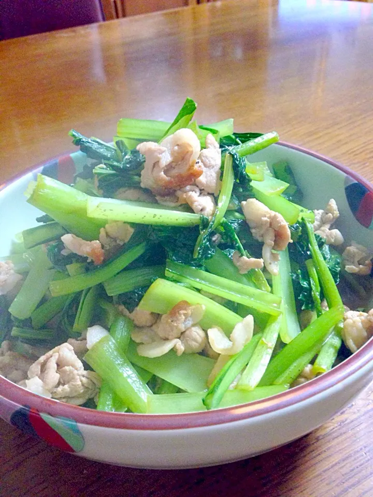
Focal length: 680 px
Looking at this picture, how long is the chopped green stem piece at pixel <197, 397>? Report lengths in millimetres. Approximately 49 mm
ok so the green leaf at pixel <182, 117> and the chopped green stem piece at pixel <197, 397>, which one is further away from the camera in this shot The green leaf
